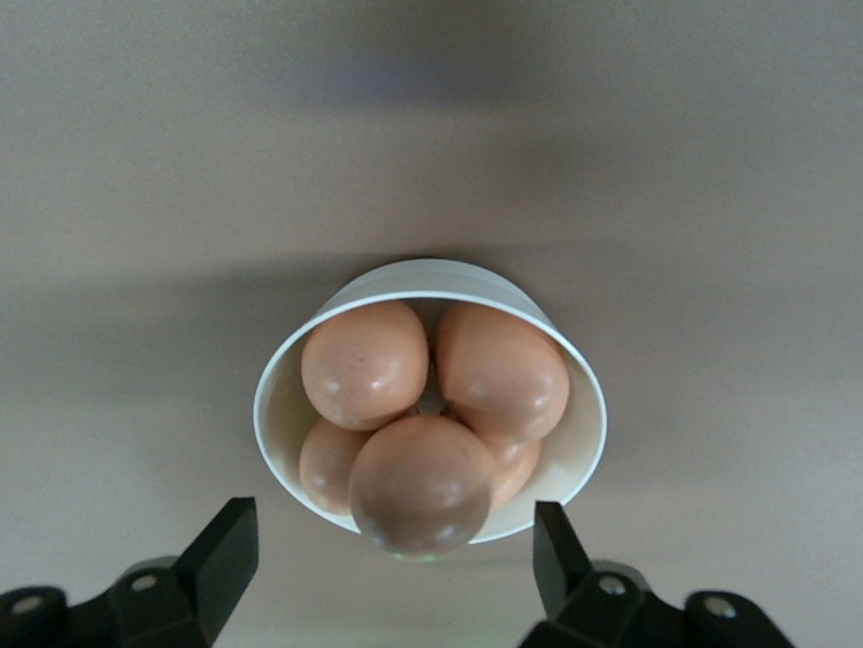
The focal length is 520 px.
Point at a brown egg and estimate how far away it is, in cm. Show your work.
Position in the image: (364, 367)
Endpoints: (303, 385), (428, 351)
Apparent size = √((428 - 303)² + (385 - 351)²) = 130 px
Actual size ≈ 4.1 cm
Distance = focal length × actual size / apparent size = 520 × 4.1 / 130 = 16.4 cm
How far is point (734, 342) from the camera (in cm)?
21.2
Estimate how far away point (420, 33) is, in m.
0.152
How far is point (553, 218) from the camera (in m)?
0.183
